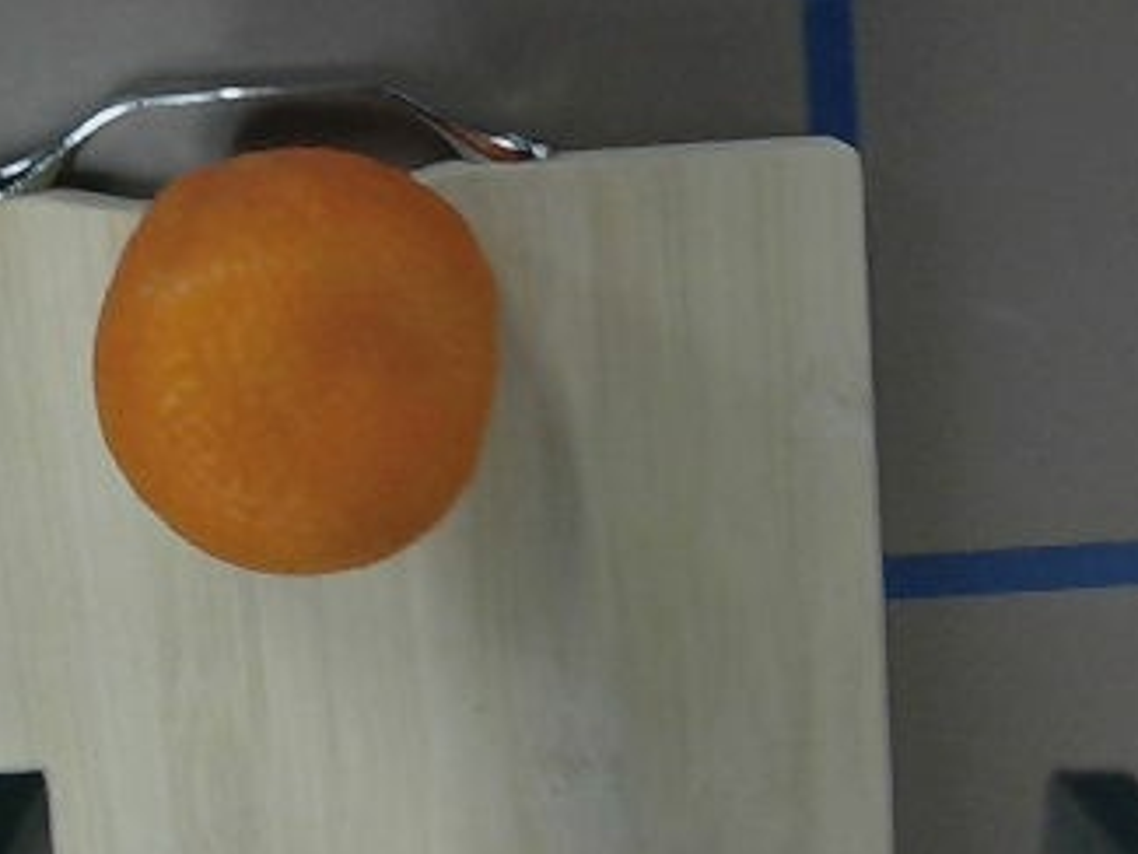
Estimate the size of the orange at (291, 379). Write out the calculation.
Physical size ~ 6.9 cm
Opposite edges: (254, 568), (337, 153)
Apparent size = sqrt((337 - 254)**2 + (568 - 153)**2) = 423 px
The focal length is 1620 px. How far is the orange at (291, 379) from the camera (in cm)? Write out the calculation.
Depth = focal length * physical size / apparent size = 1620 * 6.9 / 423 = 26.4 cm
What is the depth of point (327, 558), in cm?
26.3
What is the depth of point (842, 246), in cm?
25.7
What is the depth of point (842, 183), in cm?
25.6
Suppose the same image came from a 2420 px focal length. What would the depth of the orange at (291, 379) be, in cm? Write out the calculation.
Depth = focal length * physical size / apparent size = 2420 * 6.9 / 423 = 39.5 cm
